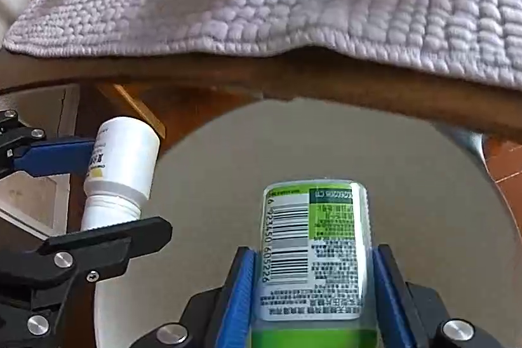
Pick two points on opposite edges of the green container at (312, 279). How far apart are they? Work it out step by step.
Physical size ≈ 3.1 cm
Edges: (256, 281), (373, 281)
Apparent size = 373 - 256 = 117 px
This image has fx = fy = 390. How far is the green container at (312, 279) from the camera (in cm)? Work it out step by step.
Depth = focal length × physical size / apparent size = 390 × 3.1 / 117 = 10.3 cm
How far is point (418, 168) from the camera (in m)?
0.21
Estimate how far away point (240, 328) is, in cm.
8.5
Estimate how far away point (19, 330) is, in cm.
7.7
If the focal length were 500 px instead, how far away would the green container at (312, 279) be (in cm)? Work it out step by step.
Depth = focal length × physical size / apparent size = 500 × 3.1 / 117 = 13.2 cm
